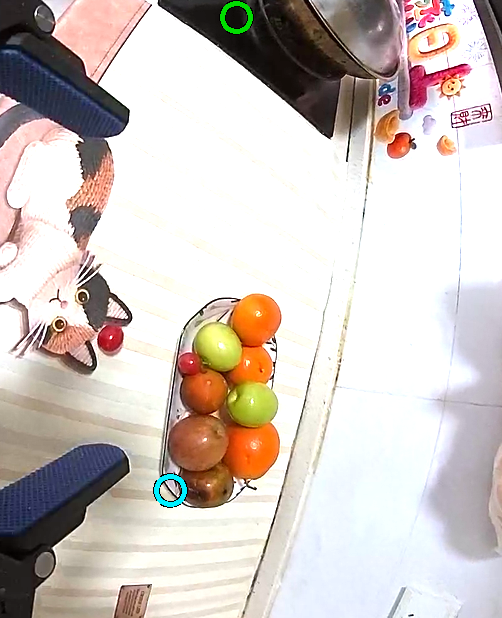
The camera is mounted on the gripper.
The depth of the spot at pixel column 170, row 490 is 419 millimeters.
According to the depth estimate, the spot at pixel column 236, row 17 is 508 millimeters from the camera.
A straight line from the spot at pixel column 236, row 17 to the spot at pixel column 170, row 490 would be 716 millimeters long.
